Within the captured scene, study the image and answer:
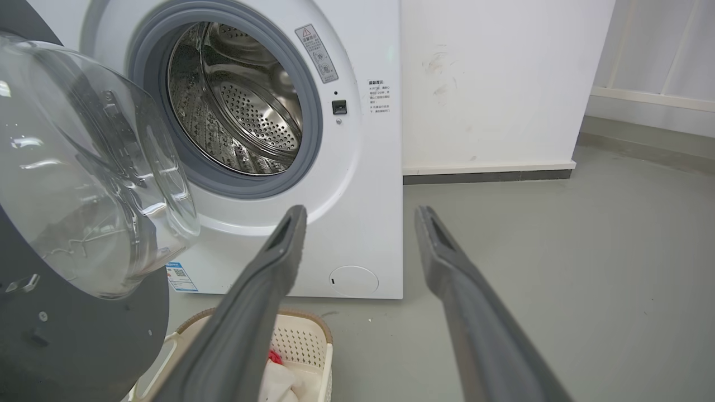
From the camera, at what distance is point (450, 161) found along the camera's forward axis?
42.48 inches

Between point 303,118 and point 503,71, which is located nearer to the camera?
point 303,118

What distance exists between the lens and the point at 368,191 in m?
0.499

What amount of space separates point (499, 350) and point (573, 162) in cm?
127.1

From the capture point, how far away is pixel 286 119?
2.789 feet

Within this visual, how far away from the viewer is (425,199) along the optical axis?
1057 mm

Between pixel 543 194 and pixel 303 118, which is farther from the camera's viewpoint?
pixel 543 194

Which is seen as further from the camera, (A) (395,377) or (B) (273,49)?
(A) (395,377)

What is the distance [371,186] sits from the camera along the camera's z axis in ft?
1.618

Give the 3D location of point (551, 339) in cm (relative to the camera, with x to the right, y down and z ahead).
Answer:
(42.4, 30.1, 57.6)

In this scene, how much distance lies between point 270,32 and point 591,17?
0.971 metres

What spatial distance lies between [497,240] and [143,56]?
0.948 meters

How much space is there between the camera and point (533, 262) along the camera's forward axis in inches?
29.60

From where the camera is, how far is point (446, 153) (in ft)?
3.486

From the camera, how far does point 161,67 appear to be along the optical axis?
1.599ft

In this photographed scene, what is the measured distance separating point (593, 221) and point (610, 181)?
309mm

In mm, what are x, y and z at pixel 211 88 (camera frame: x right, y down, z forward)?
(-430, -333, 827)

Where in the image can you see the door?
[67, 335]
